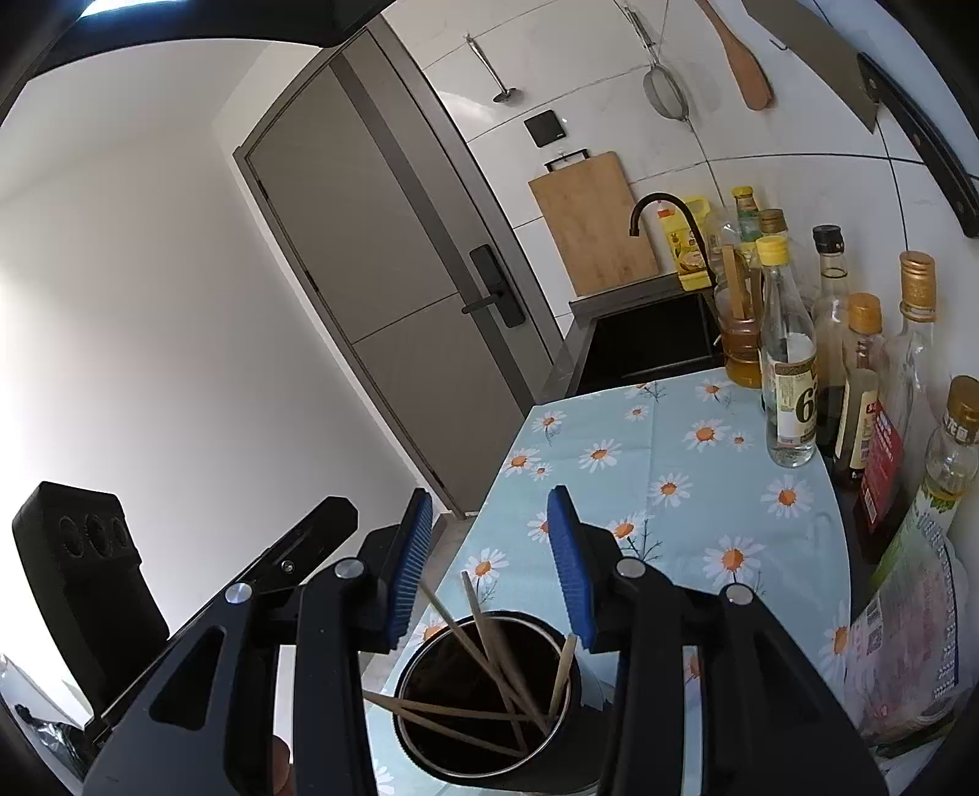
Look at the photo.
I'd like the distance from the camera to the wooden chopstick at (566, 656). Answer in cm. 14.0 cm
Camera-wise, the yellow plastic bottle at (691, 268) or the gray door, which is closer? the yellow plastic bottle
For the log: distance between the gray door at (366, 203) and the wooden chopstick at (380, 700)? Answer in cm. 137.1 cm
